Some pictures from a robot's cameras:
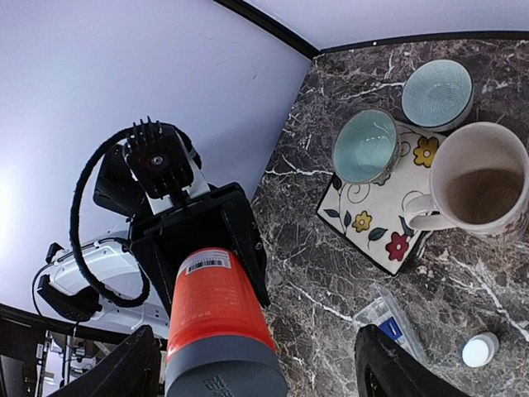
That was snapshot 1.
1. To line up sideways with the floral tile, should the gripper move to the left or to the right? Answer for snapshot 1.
right
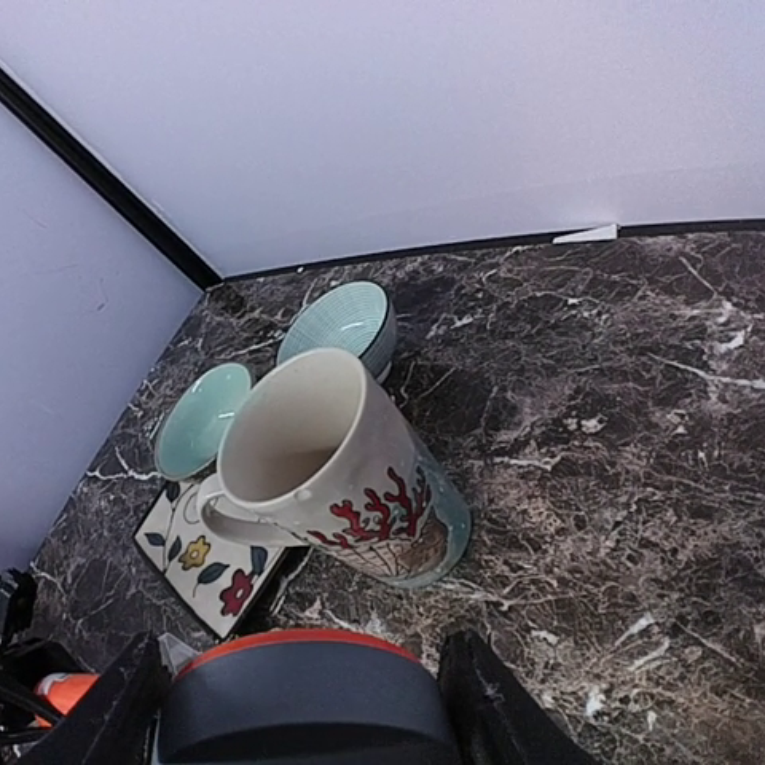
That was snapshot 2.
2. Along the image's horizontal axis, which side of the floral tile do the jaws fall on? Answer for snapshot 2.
right
